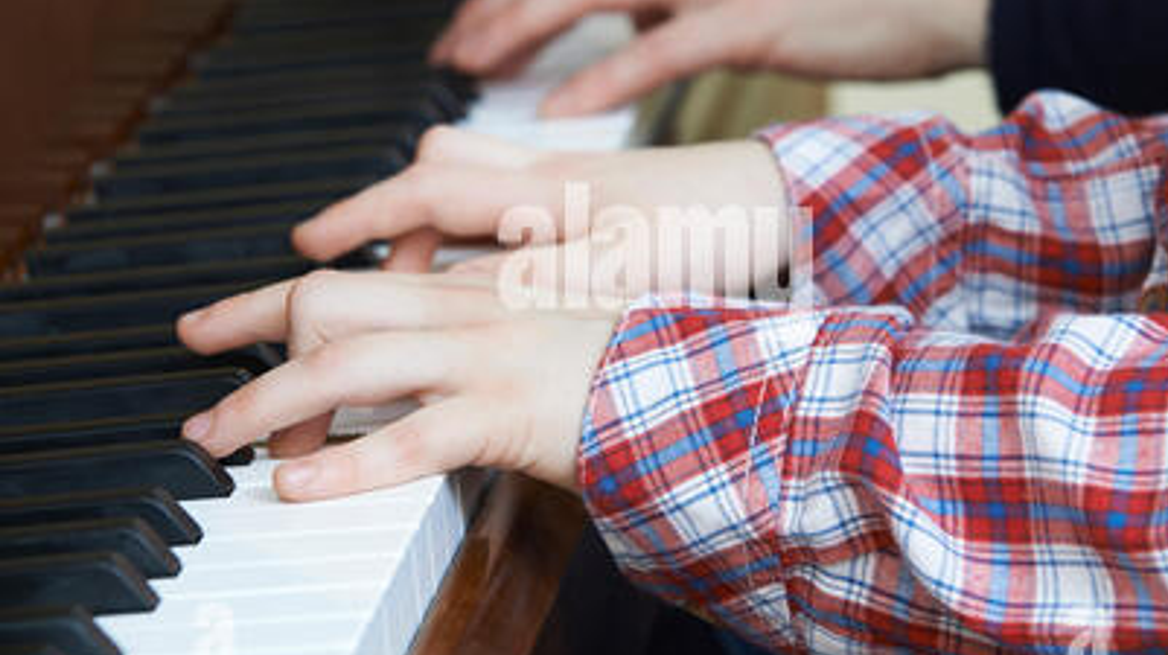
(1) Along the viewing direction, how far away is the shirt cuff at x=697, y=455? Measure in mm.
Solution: 669 millimetres
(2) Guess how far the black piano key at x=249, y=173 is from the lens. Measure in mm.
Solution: 822 millimetres
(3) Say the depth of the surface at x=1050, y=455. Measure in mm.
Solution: 648 millimetres
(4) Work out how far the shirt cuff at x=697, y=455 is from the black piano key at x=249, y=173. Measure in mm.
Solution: 220 millimetres
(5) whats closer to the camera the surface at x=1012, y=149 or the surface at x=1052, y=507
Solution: The surface at x=1052, y=507
